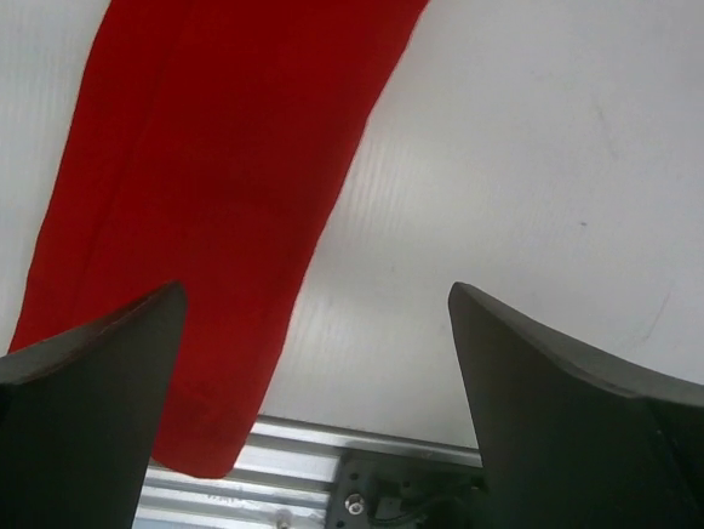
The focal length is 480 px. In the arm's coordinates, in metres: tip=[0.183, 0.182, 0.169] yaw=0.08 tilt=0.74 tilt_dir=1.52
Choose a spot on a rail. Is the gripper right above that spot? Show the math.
Rail: at (316, 468)
Going straight down, the gripper lands at: (284, 225)
Error right in the picture ≈ 0.021 m
Error up in the picture ≈ -0.177 m
Picture right, in the arm's axes = (cos(yaw), sin(yaw)) = (cos(0.08), sin(0.08)) = (0.997, 0.080)
Picture up, in the arm's axes = (-sin(yaw), cos(yaw)) = (-0.080, 0.997)
Move = error right × picture right + error up × picture up = 0.021 × (0.997, 0.080) + (-0.177) × (-0.080, 0.997) = (0.035, -0.175) m
Goal = tip + move = (0.183, 0.182) + (0.035, -0.175) = (0.218, 0.007) m
Length of the move = √(0.035² + (-0.175)²) = 0.178 m
Lined up (within 0.02 m)? 0.178 ≥ 0.02, so no
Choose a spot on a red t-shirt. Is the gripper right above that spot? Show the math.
Red t-shirt: at (244, 129)
Going straight down, the gripper lands at: (284, 225)
Error right in the picture ≈ -0.023 m
Error up in the picture ≈ 0.060 m
Picture right, in the arm's axes = (cos(yaw), sin(yaw)) = (cos(0.08), sin(0.08)) = (0.997, 0.080)
Picture up, in the arm's axes = (-sin(yaw), cos(yaw)) = (-0.080, 0.997)
Move = error right × picture right + error up × picture up = -0.023 × (0.997, 0.080) + 0.060 × (-0.080, 0.997) = (-0.028, 0.058) m
Goal = tip + move = (0.183, 0.182) + (-0.028, 0.058) = (0.155, 0.240) m
Length of the move = √((-0.028)² + 0.058²) = 0.064 m
Lined up (within 0.02 m)? 0.064 ≥ 0.02, so no
